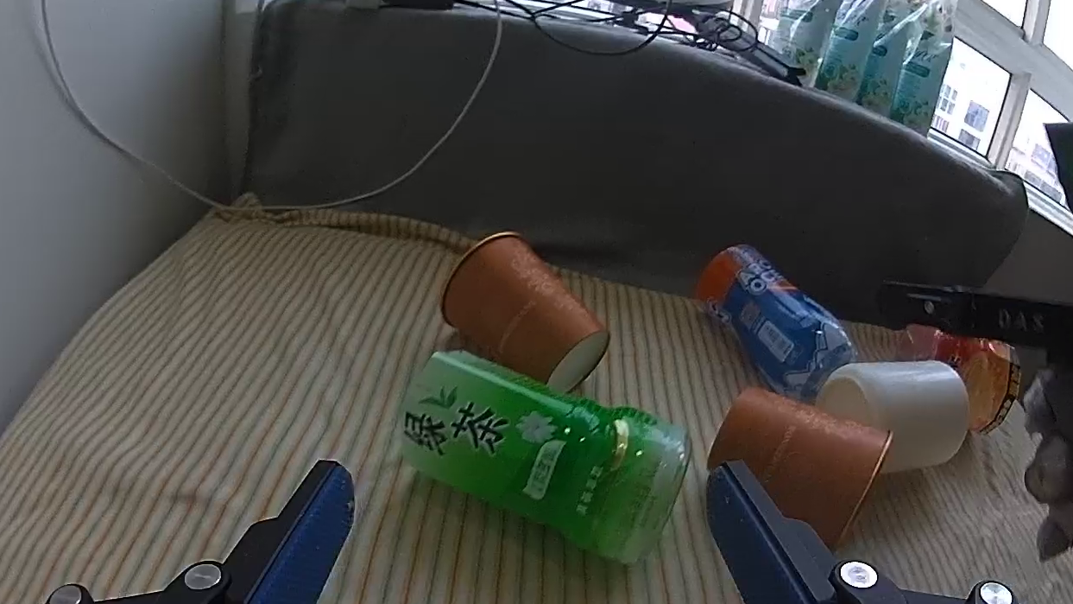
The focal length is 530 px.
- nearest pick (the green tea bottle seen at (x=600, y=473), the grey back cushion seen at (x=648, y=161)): green tea bottle
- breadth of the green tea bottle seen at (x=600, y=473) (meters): 0.052
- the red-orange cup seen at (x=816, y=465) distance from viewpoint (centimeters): 21.1
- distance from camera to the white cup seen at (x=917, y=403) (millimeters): 245
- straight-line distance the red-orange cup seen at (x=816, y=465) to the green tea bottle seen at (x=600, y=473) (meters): 0.106
